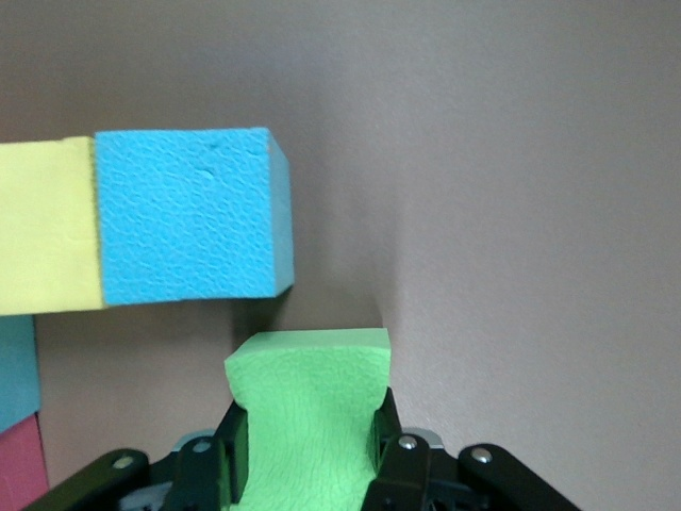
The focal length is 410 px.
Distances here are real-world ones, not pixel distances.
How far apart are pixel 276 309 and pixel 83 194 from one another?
96 mm

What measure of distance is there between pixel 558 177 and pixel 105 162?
0.653 ft

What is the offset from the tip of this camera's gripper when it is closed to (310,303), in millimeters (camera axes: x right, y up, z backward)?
(-5, 37, -38)

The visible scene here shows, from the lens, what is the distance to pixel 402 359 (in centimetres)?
20.3

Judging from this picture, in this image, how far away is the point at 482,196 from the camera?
20.3 centimetres

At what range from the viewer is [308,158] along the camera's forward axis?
201 mm

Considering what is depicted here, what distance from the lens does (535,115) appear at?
204 mm

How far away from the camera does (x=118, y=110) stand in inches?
7.85

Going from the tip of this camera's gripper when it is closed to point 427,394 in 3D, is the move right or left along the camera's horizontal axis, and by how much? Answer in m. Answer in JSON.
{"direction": "right", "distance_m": 0.053}

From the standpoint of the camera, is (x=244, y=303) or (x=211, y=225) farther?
(x=244, y=303)

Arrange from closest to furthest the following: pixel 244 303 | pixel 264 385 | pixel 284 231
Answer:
pixel 264 385 < pixel 284 231 < pixel 244 303

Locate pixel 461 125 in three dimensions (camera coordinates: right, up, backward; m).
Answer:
(0.059, 0.065, -0.203)

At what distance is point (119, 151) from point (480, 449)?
14.6 cm

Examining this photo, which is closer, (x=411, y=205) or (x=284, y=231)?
(x=284, y=231)

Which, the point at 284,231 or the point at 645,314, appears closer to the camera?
the point at 284,231

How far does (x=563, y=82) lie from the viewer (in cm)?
20.4

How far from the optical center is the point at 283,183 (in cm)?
18.0

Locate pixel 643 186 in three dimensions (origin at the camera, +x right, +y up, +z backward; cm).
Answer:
(15.1, 3.5, -20.5)

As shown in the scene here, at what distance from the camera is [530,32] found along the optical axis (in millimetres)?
204

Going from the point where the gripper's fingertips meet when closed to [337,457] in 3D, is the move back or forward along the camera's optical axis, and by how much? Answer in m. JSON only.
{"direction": "back", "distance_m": 0.029}

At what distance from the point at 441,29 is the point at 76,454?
0.28m

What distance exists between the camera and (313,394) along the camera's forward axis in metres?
0.14

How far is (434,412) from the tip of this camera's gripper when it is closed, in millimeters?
71

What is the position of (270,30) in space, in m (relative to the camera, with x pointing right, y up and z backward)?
(-0.035, 0.111, -0.201)

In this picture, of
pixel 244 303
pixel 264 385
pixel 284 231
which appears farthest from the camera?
pixel 244 303

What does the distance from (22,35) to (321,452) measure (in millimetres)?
236

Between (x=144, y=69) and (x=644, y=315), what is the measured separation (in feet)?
0.91
